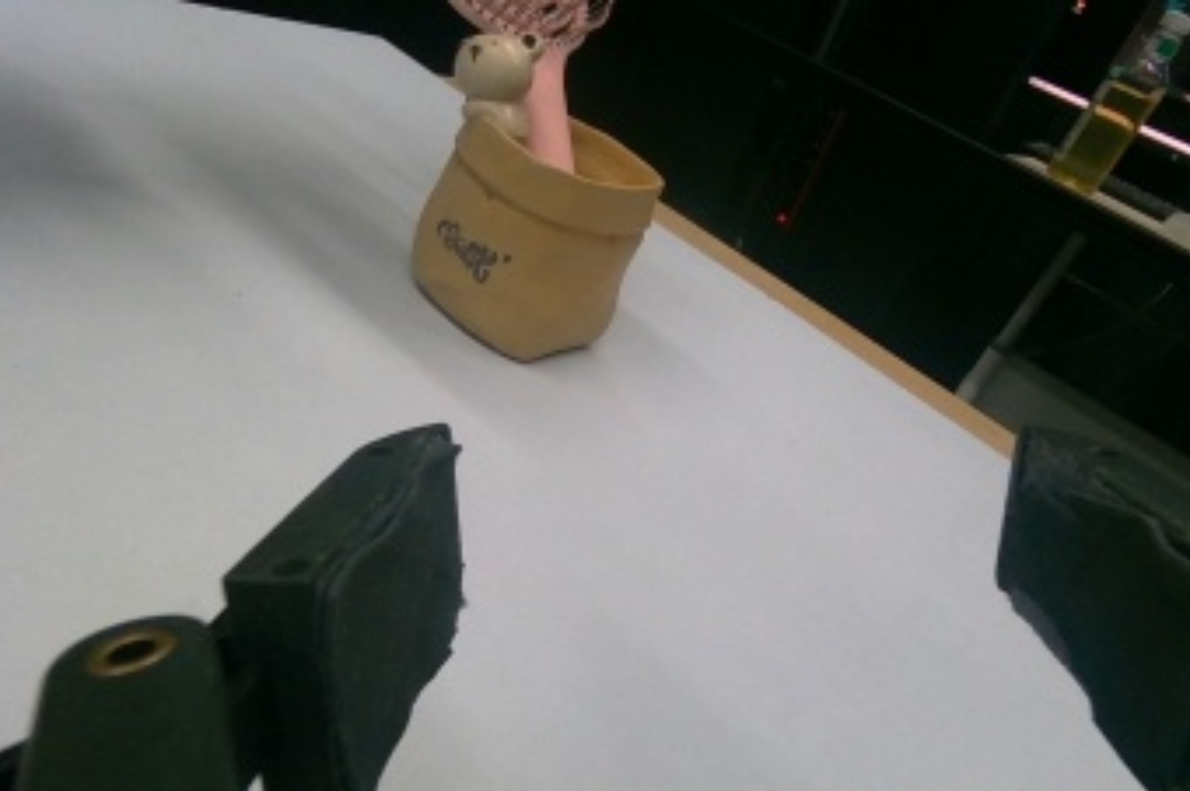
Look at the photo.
how wide the small tan pot is? Report lengths in centimeters.
Answer:
7.6 cm
What distance is there between the bottle seen at (1125,99) and the small tan pot seen at (526,236)? Report lengths in centimeters.
Answer:
113.6 cm
Which is closest to the camera between the small tan pot and the bottle?
Answer:
The small tan pot
